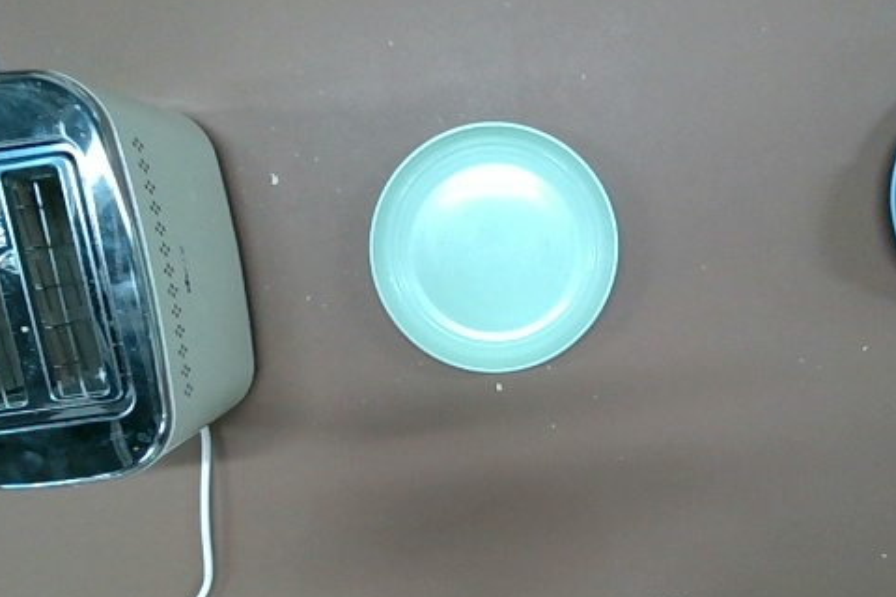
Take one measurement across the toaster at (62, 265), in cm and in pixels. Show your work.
Real span ≈ 24.3 cm
Edge pixels: (30, 71), (98, 477)
Span in the image = √((98 - 30)² + (477 - 71)²) = 412 px
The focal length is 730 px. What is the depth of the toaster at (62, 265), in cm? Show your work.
Distance = focal length × real span / span in the image = 730 × 24.3 / 412 = 43.1 cm
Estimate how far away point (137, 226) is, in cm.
43.0
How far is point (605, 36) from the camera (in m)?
0.574
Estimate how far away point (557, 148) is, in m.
0.566
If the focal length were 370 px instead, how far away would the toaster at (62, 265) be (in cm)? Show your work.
Distance = focal length × real span / span in the image = 370 × 24.3 / 412 = 21.8 cm
